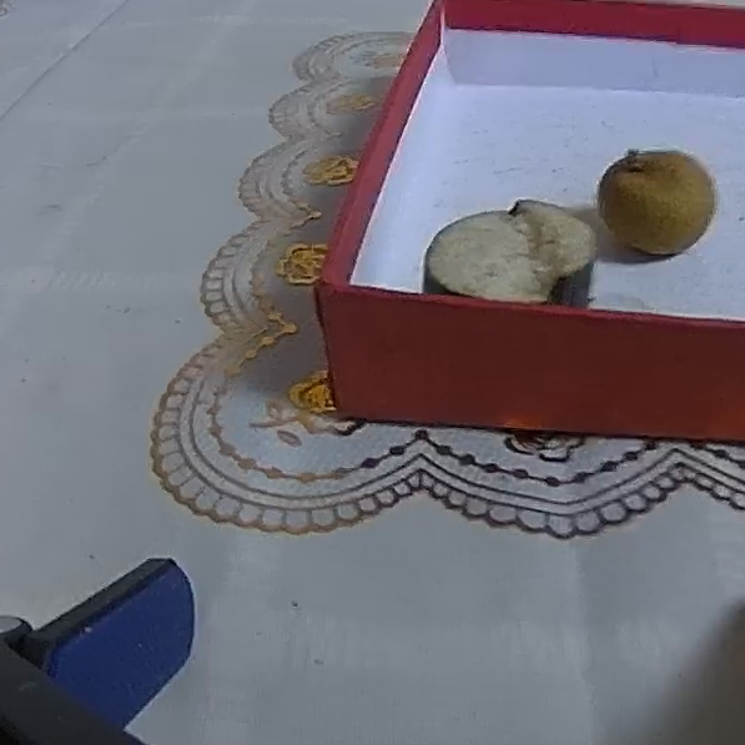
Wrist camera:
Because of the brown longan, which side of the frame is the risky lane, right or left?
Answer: right
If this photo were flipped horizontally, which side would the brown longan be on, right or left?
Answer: left
